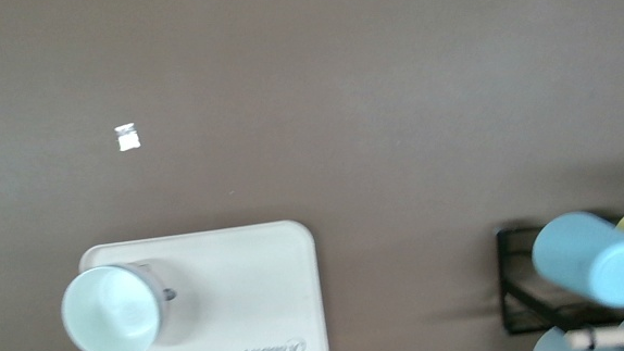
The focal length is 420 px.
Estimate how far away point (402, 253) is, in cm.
51.9
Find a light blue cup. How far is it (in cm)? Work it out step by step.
Position in the image: (578, 248)
Endpoints: (572, 290), (603, 219)
Apparent size = sqrt((603 - 572)^2 + (290 - 219)^2) = 77 px
Real size ≈ 7.2 cm
Depth = focal length * real size / apparent size = 420 * 7.2 / 77 = 39.3 cm
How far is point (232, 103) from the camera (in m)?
0.506
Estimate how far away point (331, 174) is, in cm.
51.0
